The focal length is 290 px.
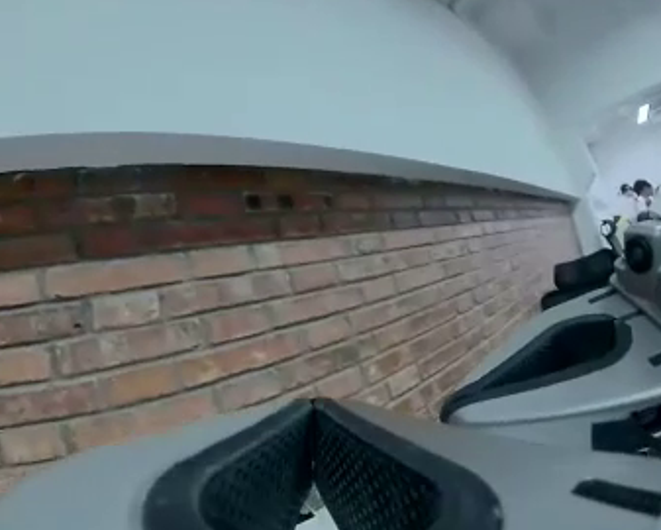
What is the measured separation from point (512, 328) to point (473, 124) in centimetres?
83.9

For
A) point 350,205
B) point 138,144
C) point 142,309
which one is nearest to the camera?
point 138,144

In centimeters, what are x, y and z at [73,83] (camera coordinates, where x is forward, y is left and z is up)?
(29.1, 36.3, 25.9)

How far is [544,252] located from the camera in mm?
1622

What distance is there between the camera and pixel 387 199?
2.728ft

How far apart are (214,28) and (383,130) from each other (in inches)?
17.03

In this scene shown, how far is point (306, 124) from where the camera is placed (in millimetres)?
529

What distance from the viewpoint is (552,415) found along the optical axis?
0.089 meters

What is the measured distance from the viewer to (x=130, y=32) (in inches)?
13.87

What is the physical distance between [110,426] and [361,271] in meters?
0.586

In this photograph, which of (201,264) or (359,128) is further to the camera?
(359,128)

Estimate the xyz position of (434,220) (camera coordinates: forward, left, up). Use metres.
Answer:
(0.945, -0.342, 0.143)

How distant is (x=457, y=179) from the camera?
0.965 meters

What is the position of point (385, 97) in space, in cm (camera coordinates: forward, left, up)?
(72.1, -15.1, 44.6)

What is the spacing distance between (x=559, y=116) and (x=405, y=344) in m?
3.350

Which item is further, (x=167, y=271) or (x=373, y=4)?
(x=373, y=4)

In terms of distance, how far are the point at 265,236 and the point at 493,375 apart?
50.7 centimetres

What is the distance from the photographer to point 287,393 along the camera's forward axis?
0.528 meters

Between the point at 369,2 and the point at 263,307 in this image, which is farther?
the point at 369,2

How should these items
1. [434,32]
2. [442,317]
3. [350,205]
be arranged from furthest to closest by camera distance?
[434,32], [442,317], [350,205]

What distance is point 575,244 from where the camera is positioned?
236.5 centimetres

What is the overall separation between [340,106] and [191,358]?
582mm

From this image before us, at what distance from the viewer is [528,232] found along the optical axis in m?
1.513
